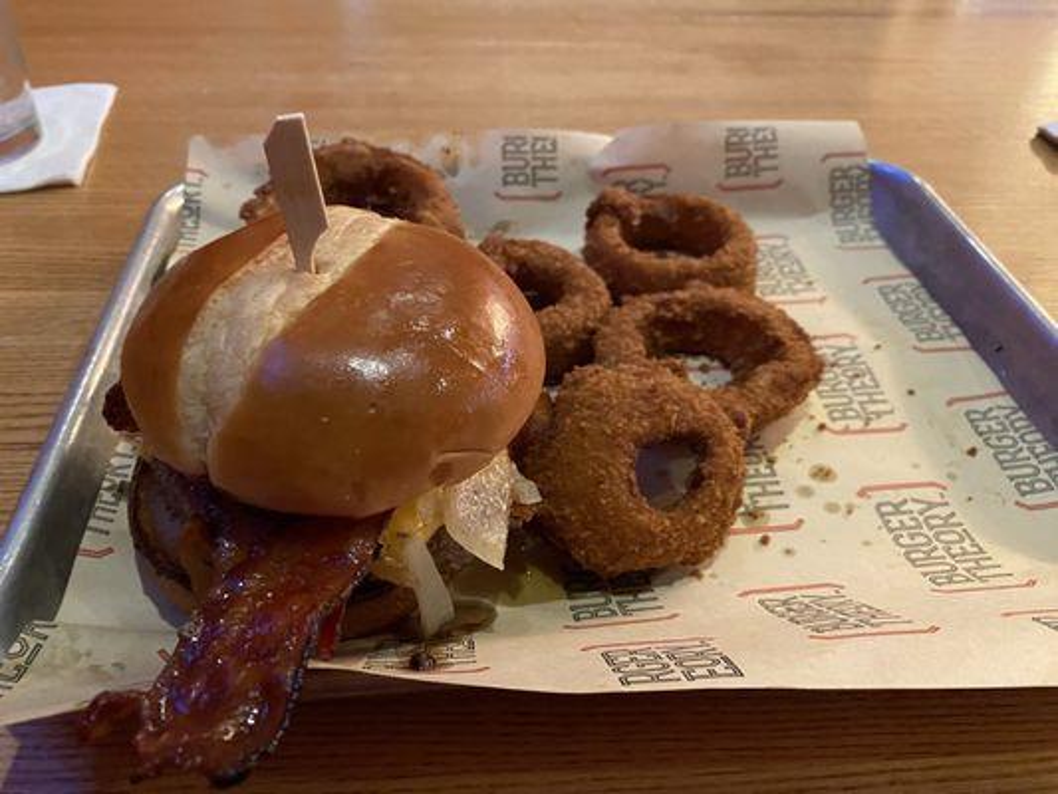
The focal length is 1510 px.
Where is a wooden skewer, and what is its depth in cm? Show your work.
Pixel: (296, 185)
Endpoints: (284, 114), (310, 270)
Span in pixels = √((310 - 284)² + (270 - 114)²) = 158 px
Real span ≈ 3.7 cm
Distance from the camera = focal length · real span / span in pixels = 1510 · 3.7 / 158 = 35.4 cm
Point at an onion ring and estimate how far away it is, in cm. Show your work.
Pixel: (723, 338)
Endpoints: (610, 312), (818, 378)
Span in pixels = √((818 - 610)² + (378 - 312)²) = 218 px
Real span ≈ 7.2 cm
Distance from the camera = focal length · real span / span in pixels = 1510 · 7.2 / 218 = 49.9 cm
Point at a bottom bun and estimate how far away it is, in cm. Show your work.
Pixel: (193, 530)
Endpoints: (130, 515), (411, 598)
Span in pixels = √((411 - 130)² + (598 - 515)²) = 293 px
Real span ≈ 7.4 cm
Distance from the camera = focal length · real span / span in pixels = 1510 · 7.4 / 293 = 38.1 cm
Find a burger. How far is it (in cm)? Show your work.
Pixel: (310, 461)
Endpoints: (163, 771), (425, 227)
Span in pixels = √((425 - 163)² + (771 - 227)²) = 604 px
Real span ≈ 14.4 cm
Distance from the camera = focal length · real span / span in pixels = 1510 · 14.4 / 604 = 36.0 cm
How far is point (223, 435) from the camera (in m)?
0.353
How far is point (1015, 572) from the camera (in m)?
0.424
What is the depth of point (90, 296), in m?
0.516
